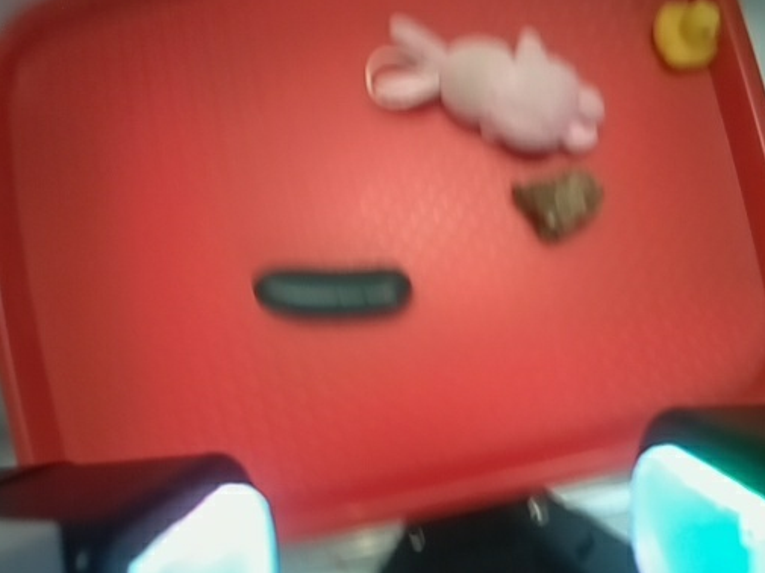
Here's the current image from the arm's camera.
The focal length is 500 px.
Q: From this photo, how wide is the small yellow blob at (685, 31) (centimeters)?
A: 3.1 cm
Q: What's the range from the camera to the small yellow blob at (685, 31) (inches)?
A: 9.5 in
